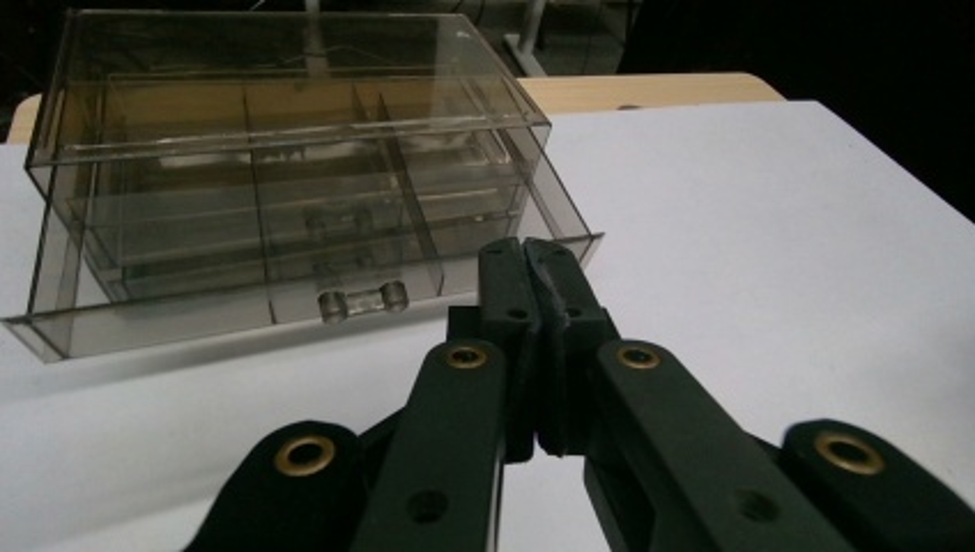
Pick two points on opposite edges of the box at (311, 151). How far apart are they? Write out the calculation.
Real span: about 22.8 cm
Edge pixels: (40, 189), (546, 120)
Span in pixels = sqrt((546 - 40)^2 + (189 - 120)^2) = 511 px
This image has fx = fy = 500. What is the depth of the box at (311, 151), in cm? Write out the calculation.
Depth = focal length * real span / span in pixels = 500 * 22.8 / 511 = 22.3 cm
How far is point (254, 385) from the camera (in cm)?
25.8
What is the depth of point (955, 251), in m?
0.455
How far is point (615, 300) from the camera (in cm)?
33.9
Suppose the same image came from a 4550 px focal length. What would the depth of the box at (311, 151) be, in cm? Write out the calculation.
Depth = focal length * real span / span in pixels = 4550 * 22.8 / 511 = 203.0 cm
